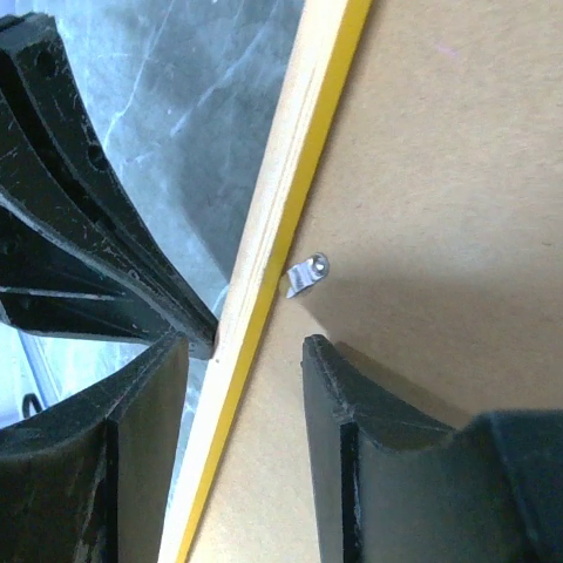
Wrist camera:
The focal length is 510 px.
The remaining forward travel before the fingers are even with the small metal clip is 2.1 cm.
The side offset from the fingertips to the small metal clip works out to 1.9 cm right.
